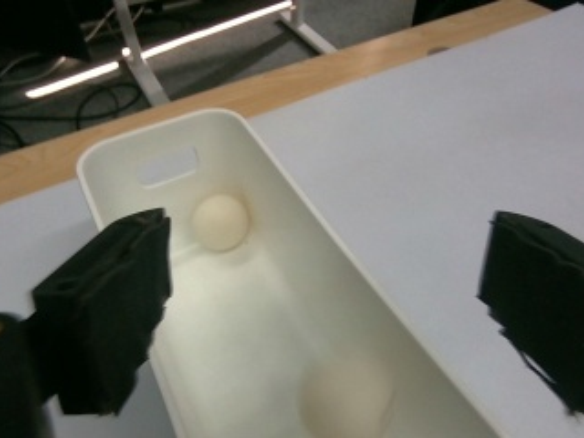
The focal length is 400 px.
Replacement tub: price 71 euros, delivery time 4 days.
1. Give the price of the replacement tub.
71 euros
2. Which is closest to the camera between the spot at pixel [165, 24] and the spot at pixel [387, 385]?
The spot at pixel [387, 385].
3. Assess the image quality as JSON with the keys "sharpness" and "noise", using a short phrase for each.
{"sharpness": "somewhat soft, especially up close", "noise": "some visible grain"}
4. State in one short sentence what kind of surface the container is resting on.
It rests on a pale, plain covering over a table with a wooden edge.
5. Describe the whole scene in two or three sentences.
A long off-white bin with a handle slot at its far end holds two pale round objects, one near the far end and one closer to the camera. Dark gripper fingers show at the left and right edges. Behind the bin are a wooden table edge, dark cables on the floor and a bright strip of light.
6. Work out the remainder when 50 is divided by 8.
The remainder is 2.
7. Distance from the spot at pixel [449, 117] to the spot at pixel [165, 24]?
1.849 m.
8. how far away is the long white bin located at [305, 208] from the spot at pixel [364, 50]
0.410 m.
9. what depth is the long white bin located at [305, 208] at
0.200 m.
